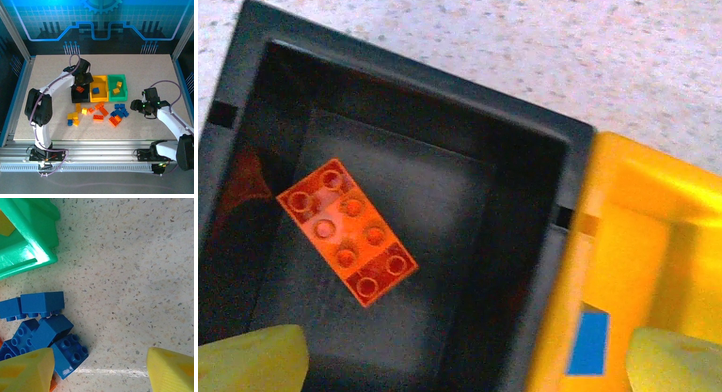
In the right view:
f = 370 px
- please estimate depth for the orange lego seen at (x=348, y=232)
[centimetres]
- ~16.5 centimetres
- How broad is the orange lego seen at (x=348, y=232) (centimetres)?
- ~3.1 centimetres
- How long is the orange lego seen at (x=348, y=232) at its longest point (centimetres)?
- ~6.2 centimetres
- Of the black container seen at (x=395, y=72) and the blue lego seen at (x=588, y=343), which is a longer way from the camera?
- the blue lego
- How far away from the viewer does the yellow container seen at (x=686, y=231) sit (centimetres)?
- ~21.4 centimetres
